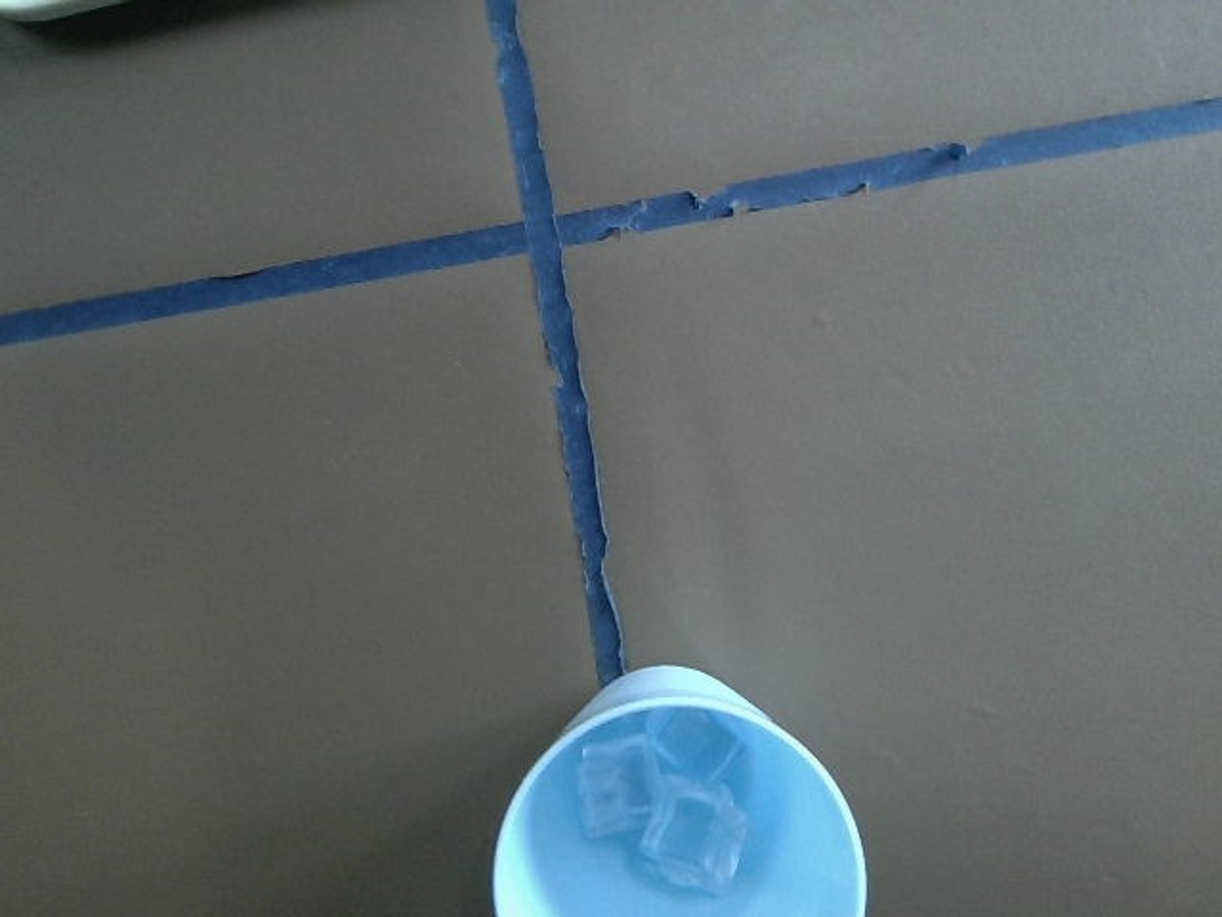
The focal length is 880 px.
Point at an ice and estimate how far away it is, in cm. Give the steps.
Location: (694, 839)
Edges: (650, 821), (742, 847)
Apparent span = √((742 - 650)² + (847 - 821)²) = 96 px
Physical span ≈ 2.7 cm
Distance = focal length × physical span / apparent span = 880 × 2.7 / 96 = 24.8 cm
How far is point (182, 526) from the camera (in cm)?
27.4
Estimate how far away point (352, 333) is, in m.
0.273
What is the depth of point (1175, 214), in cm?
26.3
